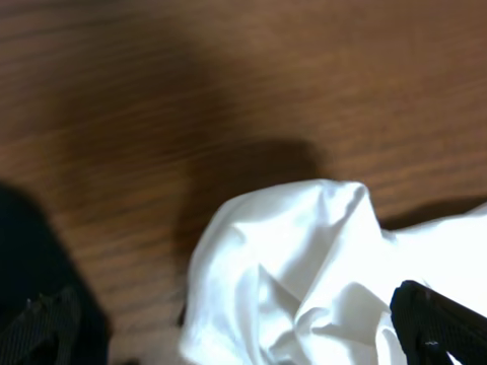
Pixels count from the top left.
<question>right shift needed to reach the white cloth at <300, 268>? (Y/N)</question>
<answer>Y</answer>
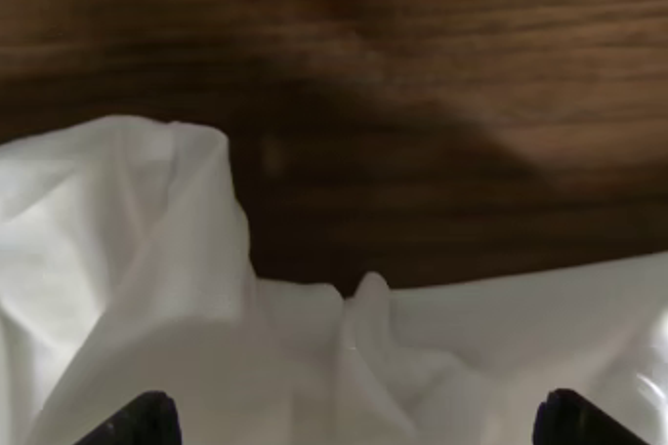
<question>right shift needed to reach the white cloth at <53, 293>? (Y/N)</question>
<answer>N</answer>
